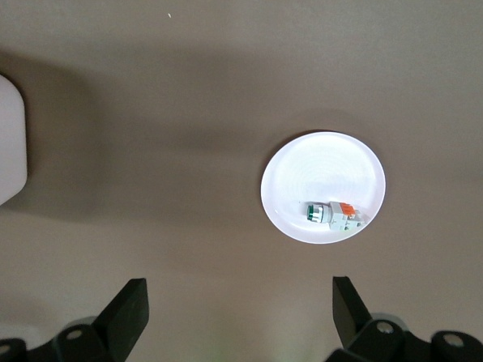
the depth at the plate located at (324, 168), in millimetres?
Answer: 473mm
Moving forward 200mm along where it's aimed, does the hand stay short of the box located at (10, 140)? Yes or no?
Answer: Yes
What's the horizontal offset of the box located at (10, 140) from the tool tip in this view, in millimetres?
Answer: Left by 328mm
What about the white switch located at (331, 214), within 500mm of the jaw tips? Yes or no?
Answer: Yes
What planar nudge makes the fingers point straight at the plate located at (324, 168), in millimetres?
Answer: Right by 109mm, up by 25mm
